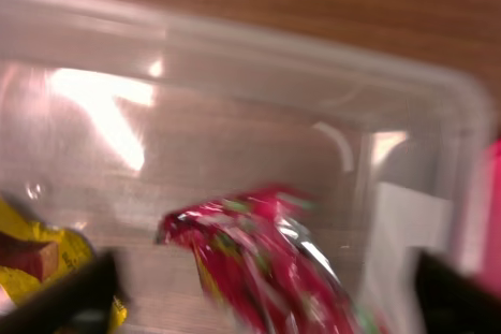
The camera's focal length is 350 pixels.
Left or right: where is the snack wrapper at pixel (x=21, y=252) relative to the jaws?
Compared with the jaws, the snack wrapper at pixel (x=21, y=252) is off to the left.
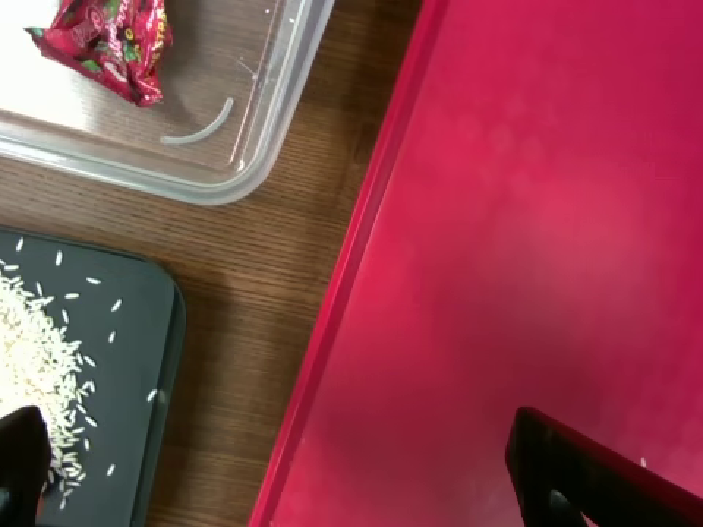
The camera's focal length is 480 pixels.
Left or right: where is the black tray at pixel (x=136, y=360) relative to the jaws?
Compared with the jaws, the black tray at pixel (x=136, y=360) is off to the left.
